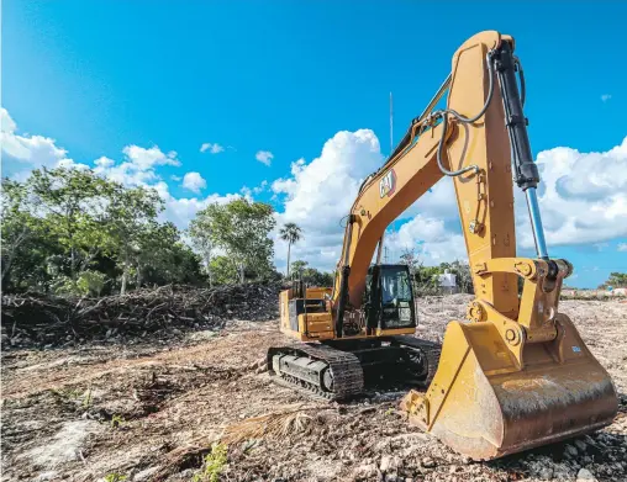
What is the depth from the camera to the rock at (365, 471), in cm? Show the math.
Opposite edges: (353, 474), (380, 471)
Real size across the view ≈ 22.2 cm
Size in the image = √((380 - 353)² + (474 - 471)²) = 27 px
Focal length ≈ 410 px
Distance from the camera = focal length · real size / size in the image = 410 · 22.2 / 27 = 337.1 cm
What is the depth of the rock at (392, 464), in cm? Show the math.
Opposite edges: (379, 463), (402, 463)
Real size across the view ≈ 19.8 cm
Size in the image = 402 - 379 = 23 px
Distance from the camera = focal length · real size / size in the image = 410 · 19.8 / 23 = 353.0 cm
